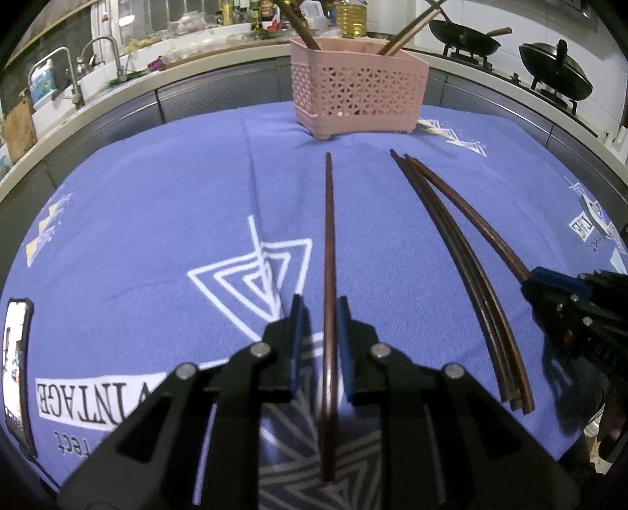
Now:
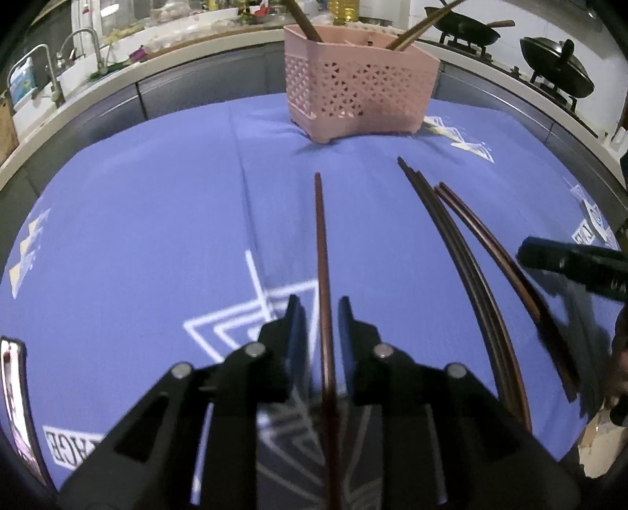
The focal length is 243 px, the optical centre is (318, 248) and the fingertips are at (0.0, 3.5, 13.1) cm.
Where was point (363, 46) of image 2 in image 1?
[356, 53]
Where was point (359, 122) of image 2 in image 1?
[356, 121]
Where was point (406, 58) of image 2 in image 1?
[397, 62]
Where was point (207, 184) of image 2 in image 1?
[219, 171]
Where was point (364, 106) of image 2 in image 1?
[360, 106]
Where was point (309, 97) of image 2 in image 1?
[310, 99]
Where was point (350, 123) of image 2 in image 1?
[348, 121]
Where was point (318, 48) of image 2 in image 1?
[317, 55]
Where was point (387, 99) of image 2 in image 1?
[380, 99]
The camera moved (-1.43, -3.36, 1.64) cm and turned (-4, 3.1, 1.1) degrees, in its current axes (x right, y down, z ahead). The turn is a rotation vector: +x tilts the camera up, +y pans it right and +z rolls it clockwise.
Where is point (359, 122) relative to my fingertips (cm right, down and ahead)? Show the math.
Same point in image 1: (356, 121)
Lens distortion: too large to triangulate
Estimated depth ~ 22.6 cm
Right of the camera ~ 4.3 cm
Down from the camera ~ -13.0 cm
From the fingertips = (right, down, depth) - fingertips = (4.3, -13.0, 22.6) - (0.0, 3.5, 13.1) = (4.3, -16.5, 9.5) cm
Between the fingers? no
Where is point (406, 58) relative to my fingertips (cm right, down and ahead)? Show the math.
Same point in image 1: (397, 62)
Lens distortion: too large to triangulate
Estimated depth ~ 17.6 cm
Right of the camera ~ 8.9 cm
Down from the camera ~ -19.1 cm
From the fingertips = (right, down, depth) - fingertips = (8.9, -19.1, 17.6) - (0.0, 3.5, 13.1) = (8.9, -22.6, 4.5) cm
Between the fingers? no
